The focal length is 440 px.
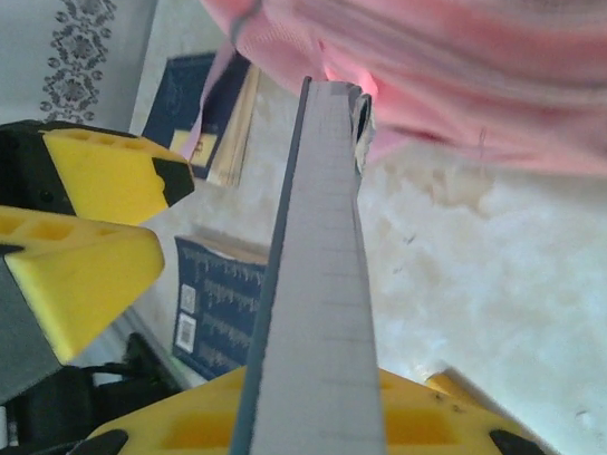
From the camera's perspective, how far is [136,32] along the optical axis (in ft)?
2.066

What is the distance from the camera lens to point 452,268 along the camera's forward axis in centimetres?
25.2

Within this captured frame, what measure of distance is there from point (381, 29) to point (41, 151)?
15.7cm

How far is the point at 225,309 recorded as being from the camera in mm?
399

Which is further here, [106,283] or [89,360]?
[89,360]

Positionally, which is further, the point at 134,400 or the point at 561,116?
the point at 134,400

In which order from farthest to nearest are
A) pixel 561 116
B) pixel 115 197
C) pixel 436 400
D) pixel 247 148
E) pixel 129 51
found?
pixel 129 51 > pixel 247 148 > pixel 115 197 > pixel 561 116 > pixel 436 400

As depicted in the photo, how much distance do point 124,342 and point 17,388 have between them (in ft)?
1.567

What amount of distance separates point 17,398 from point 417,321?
35.0 cm

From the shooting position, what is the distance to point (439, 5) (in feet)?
0.562

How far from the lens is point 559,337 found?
0.687 feet

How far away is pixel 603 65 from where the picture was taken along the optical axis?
14.6cm

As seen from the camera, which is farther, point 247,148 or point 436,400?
point 247,148

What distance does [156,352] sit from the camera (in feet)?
1.665

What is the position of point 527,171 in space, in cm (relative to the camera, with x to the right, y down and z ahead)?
(11.6, -2.9, 22.5)

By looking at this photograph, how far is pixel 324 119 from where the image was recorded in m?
0.103

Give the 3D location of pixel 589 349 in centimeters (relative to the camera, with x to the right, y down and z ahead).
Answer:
(13.2, 5.6, 20.0)

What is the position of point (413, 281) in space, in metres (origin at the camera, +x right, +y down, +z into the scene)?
(0.068, 0.033, 0.270)

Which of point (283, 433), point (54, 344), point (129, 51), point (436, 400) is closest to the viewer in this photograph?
point (283, 433)

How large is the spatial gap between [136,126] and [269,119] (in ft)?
0.993

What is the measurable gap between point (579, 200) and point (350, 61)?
0.423ft

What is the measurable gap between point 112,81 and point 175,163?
20.83 inches

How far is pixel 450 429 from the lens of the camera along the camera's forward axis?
0.067 m
